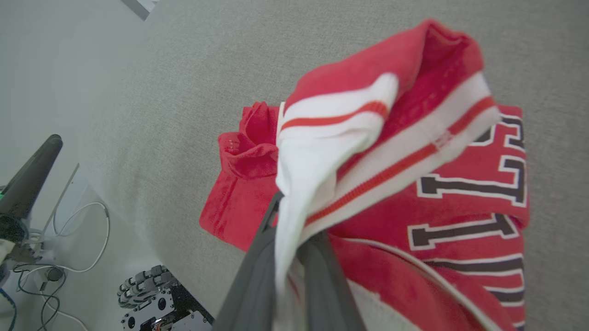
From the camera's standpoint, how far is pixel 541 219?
12.6cm

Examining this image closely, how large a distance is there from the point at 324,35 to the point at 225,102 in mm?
123

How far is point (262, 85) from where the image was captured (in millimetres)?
232

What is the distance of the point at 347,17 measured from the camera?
0.701 feet

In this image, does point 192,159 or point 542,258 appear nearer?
point 542,258

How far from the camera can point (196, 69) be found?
28.3 cm

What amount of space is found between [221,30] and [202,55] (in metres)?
0.04

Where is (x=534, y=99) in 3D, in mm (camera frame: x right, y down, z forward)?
(160, -44, 141)

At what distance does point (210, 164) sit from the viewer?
0.23 meters

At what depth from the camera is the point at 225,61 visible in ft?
0.86

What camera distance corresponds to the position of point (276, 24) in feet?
0.81

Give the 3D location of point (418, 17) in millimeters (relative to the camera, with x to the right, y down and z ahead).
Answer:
(107, -126, 187)

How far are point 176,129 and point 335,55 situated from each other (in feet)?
0.65

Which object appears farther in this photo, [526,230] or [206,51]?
[206,51]

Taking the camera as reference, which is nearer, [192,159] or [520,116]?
[520,116]

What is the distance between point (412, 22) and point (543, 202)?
6.47 inches

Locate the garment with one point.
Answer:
(459, 202)

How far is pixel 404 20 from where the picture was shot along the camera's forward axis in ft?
0.63
